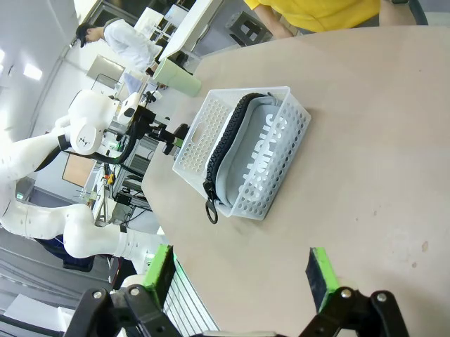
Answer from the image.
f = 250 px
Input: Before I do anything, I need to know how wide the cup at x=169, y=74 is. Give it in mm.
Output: around 71 mm
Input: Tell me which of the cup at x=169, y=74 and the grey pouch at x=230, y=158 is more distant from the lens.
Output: the cup
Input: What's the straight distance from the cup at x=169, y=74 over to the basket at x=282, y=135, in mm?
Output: around 574 mm
